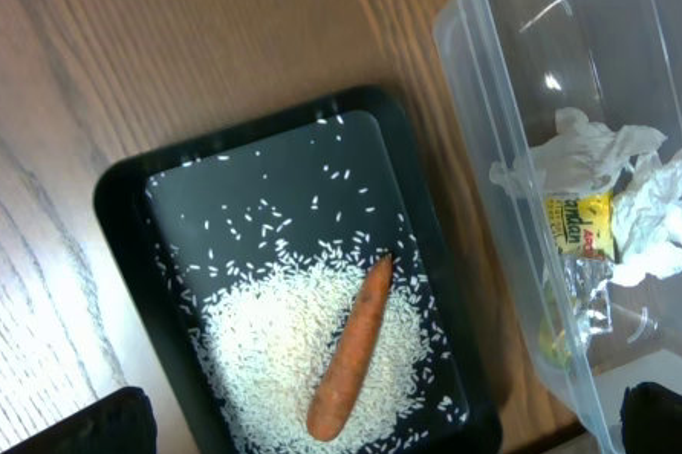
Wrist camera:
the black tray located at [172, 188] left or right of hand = left
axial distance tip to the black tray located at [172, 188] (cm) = 23
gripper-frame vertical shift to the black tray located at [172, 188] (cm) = down 4
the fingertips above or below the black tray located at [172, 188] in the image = below
